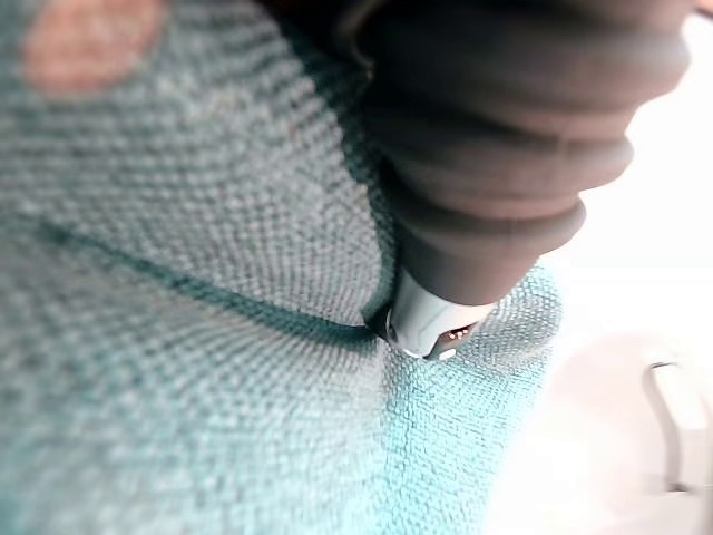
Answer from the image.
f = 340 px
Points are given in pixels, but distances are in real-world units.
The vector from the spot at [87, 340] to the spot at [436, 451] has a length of 9.1 cm.
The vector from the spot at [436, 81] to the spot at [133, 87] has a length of 4.3 cm.
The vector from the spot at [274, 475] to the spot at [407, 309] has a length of 4.5 cm.
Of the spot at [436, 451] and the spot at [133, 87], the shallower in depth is the spot at [133, 87].
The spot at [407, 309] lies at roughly 7.6 cm from the camera.
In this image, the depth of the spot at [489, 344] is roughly 10.4 cm.
